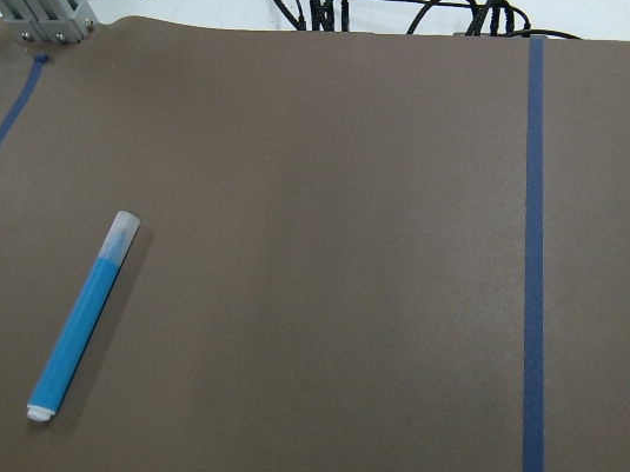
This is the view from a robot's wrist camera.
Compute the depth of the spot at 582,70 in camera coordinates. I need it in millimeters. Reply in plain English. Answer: In camera coordinates, the spot at 582,70 has a depth of 392 mm.
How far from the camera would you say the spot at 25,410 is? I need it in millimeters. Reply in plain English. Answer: From the lens, the spot at 25,410 is about 318 mm away.
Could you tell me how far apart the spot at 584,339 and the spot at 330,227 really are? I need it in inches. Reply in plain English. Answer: The spot at 584,339 and the spot at 330,227 are 6.4 in apart.
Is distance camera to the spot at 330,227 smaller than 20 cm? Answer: No
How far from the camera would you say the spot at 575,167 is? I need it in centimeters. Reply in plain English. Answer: The estimated depth of the spot at 575,167 from the camera is 35.0 cm.
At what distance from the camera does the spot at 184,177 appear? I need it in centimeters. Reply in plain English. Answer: The spot at 184,177 sits 39.0 cm from the camera.
